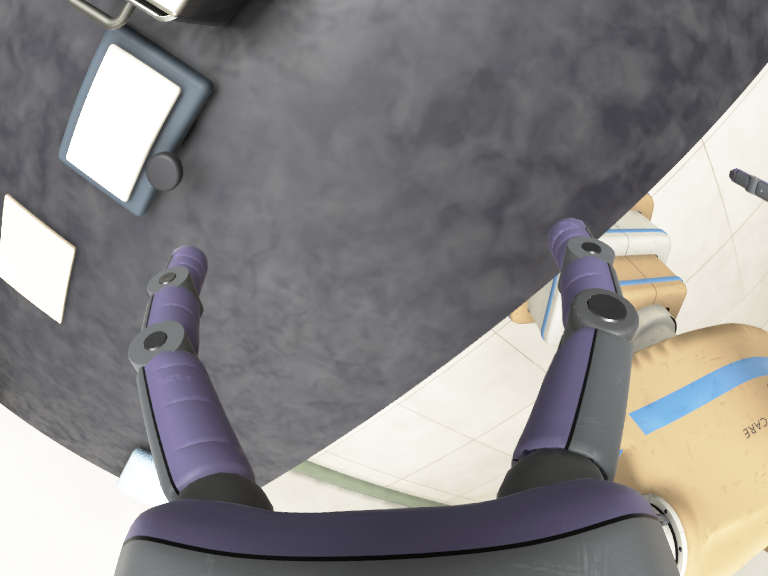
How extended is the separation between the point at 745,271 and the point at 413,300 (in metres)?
2.21

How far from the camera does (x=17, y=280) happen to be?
36.5cm

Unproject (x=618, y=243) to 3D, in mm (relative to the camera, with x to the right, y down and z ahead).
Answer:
(422, -80, 581)

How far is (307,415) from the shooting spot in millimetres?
543

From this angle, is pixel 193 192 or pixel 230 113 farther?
pixel 193 192

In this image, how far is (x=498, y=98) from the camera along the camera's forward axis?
29.7cm

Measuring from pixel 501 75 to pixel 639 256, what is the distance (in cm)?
50.6

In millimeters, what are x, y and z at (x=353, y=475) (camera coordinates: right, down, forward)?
(-195, 1199, 2193)

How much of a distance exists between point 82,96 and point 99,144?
55mm

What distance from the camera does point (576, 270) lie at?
103 mm

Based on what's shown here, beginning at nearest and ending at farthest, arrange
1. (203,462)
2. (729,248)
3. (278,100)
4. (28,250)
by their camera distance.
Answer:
(203,462) → (278,100) → (28,250) → (729,248)

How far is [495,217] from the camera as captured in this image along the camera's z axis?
0.37 m

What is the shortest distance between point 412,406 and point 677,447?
1.54 metres

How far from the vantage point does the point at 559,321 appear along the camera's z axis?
2.226 feet

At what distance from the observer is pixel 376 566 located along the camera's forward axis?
0.03 m

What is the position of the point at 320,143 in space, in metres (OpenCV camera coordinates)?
(-0.057, -0.130, 0.317)

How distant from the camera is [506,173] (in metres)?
0.34

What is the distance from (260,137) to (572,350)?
318 mm

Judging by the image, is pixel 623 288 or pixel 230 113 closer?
pixel 230 113

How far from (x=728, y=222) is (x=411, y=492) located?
255.3cm

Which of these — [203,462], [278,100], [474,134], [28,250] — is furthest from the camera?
[28,250]

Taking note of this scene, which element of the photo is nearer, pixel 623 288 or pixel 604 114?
pixel 604 114

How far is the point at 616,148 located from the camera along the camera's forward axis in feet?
1.06
